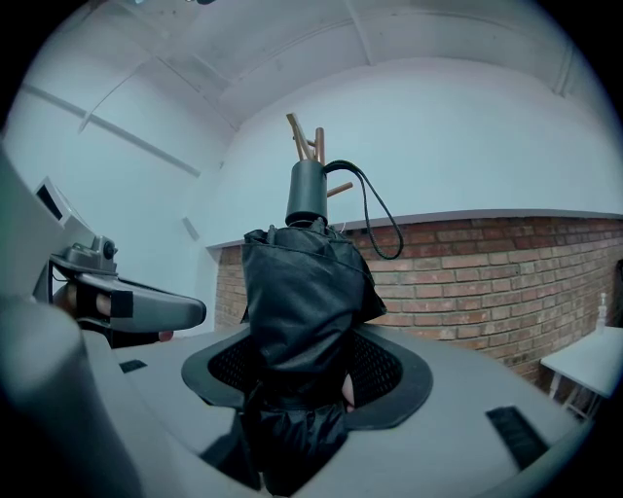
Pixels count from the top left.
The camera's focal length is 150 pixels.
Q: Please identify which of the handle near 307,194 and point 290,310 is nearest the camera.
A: Should be point 290,310.
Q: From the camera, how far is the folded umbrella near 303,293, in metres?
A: Its depth is about 0.073 metres.
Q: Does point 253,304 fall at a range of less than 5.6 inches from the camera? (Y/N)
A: Y
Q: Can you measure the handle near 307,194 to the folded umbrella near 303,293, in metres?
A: ~0.076 metres
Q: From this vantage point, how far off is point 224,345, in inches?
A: That's 2.7 inches.
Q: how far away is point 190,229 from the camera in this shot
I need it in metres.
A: About 1.065 metres from the camera.
